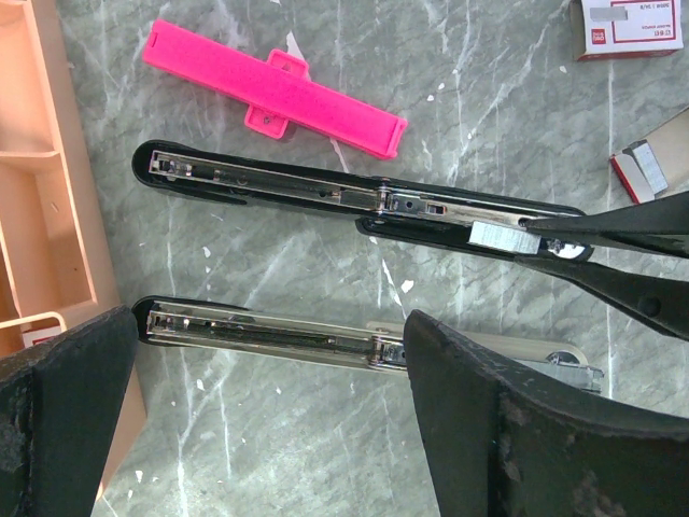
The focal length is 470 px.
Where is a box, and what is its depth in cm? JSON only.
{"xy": [622, 27], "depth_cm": 29.6}
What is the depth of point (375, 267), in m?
0.297
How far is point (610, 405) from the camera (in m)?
0.075
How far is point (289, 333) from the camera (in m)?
0.270
